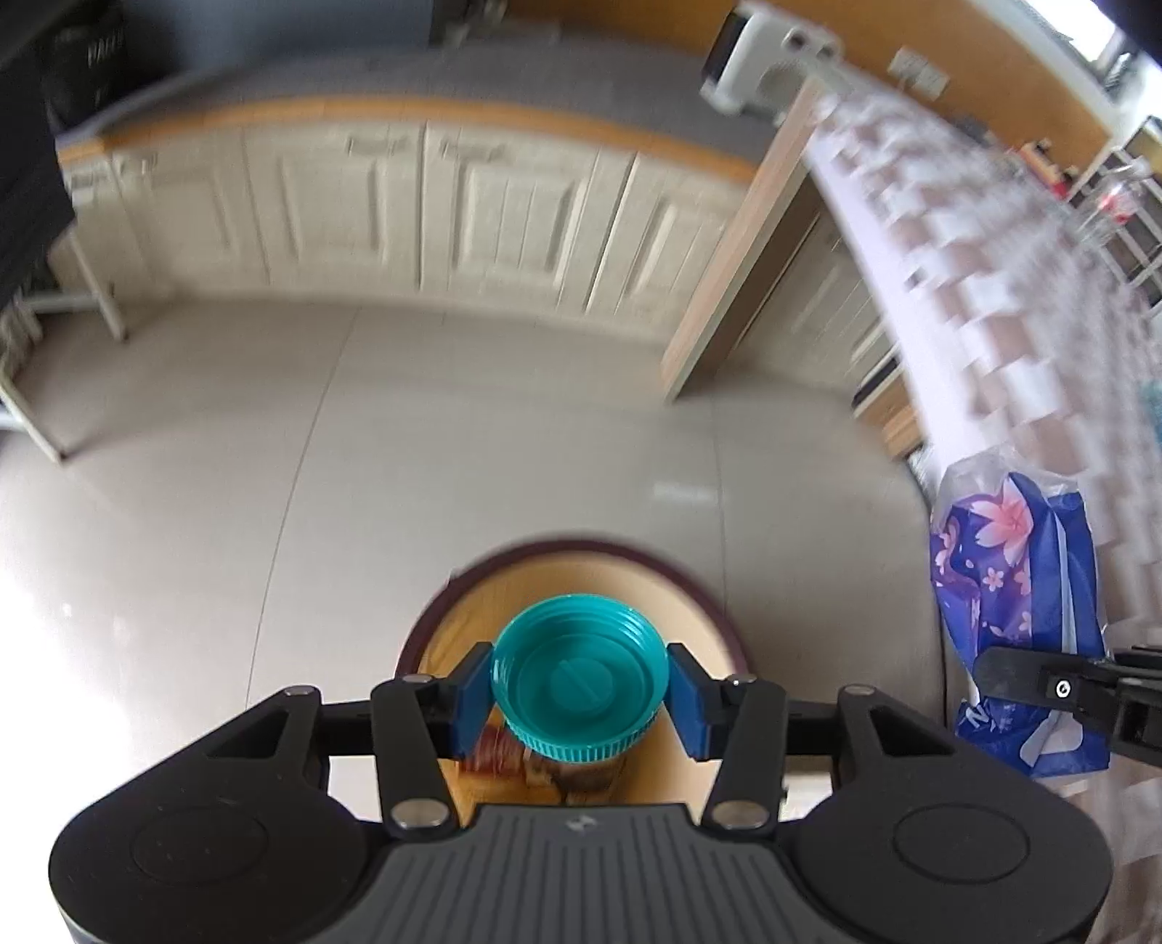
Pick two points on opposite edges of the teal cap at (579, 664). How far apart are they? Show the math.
True size ≈ 4.7 cm
Edges: (579, 594), (579, 767)
Size in pixels = 767 − 594 = 173 px
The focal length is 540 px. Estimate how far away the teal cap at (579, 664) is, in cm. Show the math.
Depth = focal length × true size / size in pixels = 540 × 4.7 / 173 = 14.7 cm
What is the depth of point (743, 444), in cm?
108.5
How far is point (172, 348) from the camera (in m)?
0.89
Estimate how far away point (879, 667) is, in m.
0.95
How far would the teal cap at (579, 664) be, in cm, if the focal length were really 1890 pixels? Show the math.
Depth = focal length × true size / size in pixels = 1890 × 4.7 / 173 = 51.3 cm
